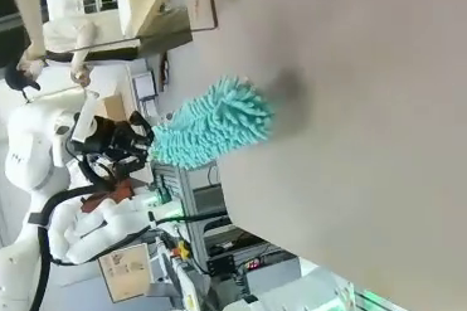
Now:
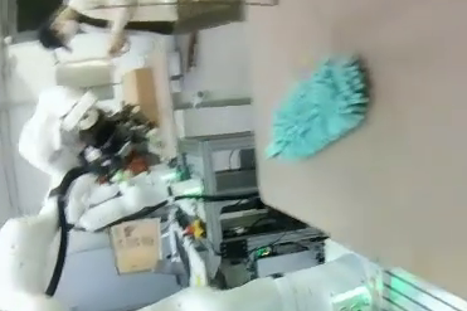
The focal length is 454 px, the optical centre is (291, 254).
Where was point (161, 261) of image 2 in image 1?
[154, 284]
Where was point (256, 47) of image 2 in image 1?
[203, 71]
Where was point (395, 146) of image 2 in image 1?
[337, 163]
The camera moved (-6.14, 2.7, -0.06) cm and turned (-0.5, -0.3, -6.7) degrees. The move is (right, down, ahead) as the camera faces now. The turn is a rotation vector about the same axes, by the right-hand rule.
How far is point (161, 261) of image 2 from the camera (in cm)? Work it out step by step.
Match in image 1: (154, 284)
Lens distortion: small
With the camera's turn undone = (154, 284) rotated by (0.5, 0.3, 6.7) degrees = (154, 264)
Disparity in x = 154 - 161 = -7 px, too small to triangulate
Depth by eye ~ 341.4 cm
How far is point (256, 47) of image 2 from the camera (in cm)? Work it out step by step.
Match in image 1: (203, 71)
Lens distortion: too large to triangulate
Depth by eye ~ 93.7 cm
